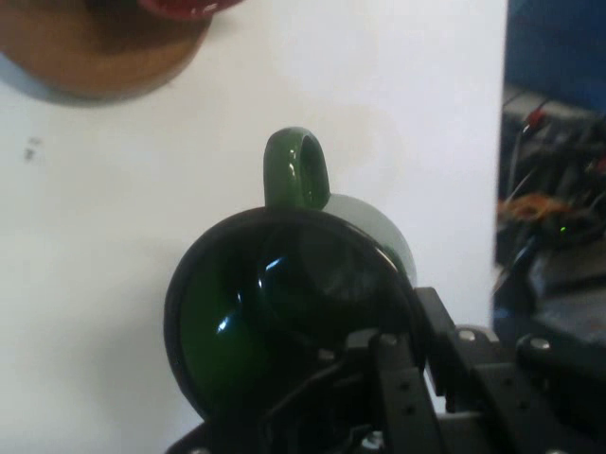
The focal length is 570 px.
Is the spot at pixel x=246, y=42 set back farther from the camera than the spot at pixel x=217, y=273? Return a boolean.
=> true
The spot at pixel x=393, y=379 — depth? Report lengths in mm. Reply in plain English.
=> It's about 117 millimetres away.
Which has the larger distance to the camera, the spot at pixel x=52, y=99 or the spot at pixel x=312, y=419? Reply in plain English.
=> The spot at pixel x=52, y=99, I'd say.
What's the camera depth reading for the spot at pixel x=117, y=333? Report lengths in mm. Reply in plain English.
=> It's 335 millimetres away.
